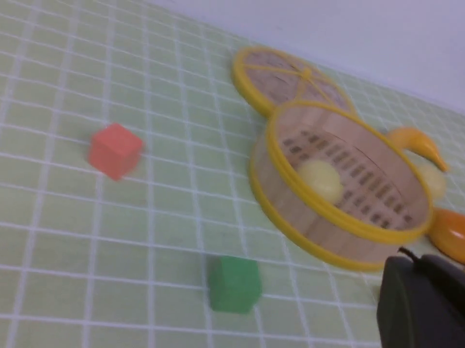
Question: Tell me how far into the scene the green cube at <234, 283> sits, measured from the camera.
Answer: 365 mm from the camera.

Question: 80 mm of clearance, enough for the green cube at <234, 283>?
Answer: Yes

